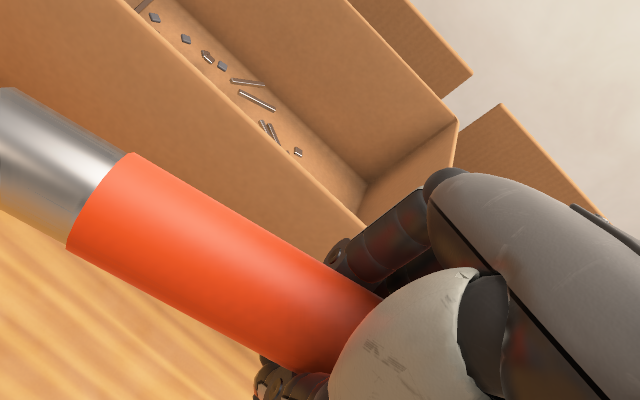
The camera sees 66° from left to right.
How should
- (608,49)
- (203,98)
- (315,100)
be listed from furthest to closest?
(608,49), (315,100), (203,98)

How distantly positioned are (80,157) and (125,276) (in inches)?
1.12

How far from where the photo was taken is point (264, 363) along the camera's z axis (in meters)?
0.145

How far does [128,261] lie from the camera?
0.109 m

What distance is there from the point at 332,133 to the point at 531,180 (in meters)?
0.347

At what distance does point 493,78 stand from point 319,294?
1758 mm

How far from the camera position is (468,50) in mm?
1679

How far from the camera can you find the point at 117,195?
0.353 feet

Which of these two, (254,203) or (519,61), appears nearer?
(254,203)

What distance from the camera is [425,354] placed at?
75 mm

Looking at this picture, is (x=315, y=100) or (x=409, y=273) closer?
(x=409, y=273)

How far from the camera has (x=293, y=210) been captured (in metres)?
0.358

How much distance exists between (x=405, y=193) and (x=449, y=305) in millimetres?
463

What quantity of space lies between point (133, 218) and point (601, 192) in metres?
2.039

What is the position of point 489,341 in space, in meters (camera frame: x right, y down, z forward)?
(0.024, 0.020, 0.071)

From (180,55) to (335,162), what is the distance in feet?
1.156

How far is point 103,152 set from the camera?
113 mm

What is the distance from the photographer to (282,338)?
115 millimetres

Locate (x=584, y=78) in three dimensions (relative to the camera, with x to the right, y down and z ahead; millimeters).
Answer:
(869, -399, 1621)

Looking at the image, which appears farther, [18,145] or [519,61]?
[519,61]

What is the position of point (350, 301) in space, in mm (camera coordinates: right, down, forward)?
(7, 25, 121)

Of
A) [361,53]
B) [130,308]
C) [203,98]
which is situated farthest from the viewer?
[361,53]

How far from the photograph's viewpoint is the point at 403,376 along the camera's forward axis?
0.078m
